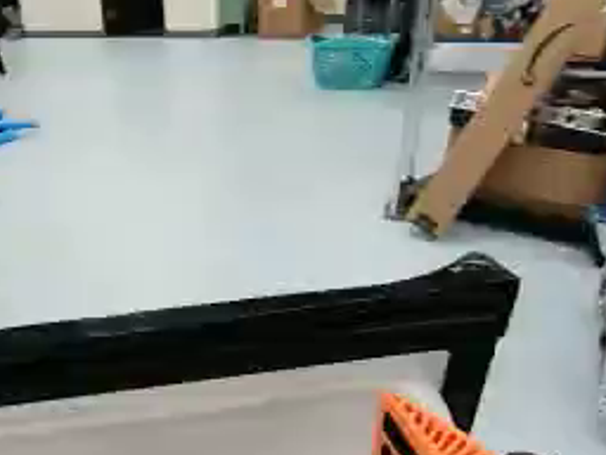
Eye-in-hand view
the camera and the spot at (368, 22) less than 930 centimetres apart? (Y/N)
Y
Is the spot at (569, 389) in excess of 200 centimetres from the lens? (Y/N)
N
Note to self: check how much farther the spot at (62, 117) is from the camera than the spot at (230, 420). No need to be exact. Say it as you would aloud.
three hundred thirty-five centimetres
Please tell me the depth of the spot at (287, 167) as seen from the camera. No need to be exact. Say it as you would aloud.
two hundred eighty-three centimetres
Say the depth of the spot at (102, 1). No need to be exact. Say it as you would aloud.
six hundred seventy-six centimetres
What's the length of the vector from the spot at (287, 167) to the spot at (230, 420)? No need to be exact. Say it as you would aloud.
two hundred fifty-seven centimetres
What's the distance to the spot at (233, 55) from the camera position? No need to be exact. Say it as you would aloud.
five hundred sixty-six centimetres
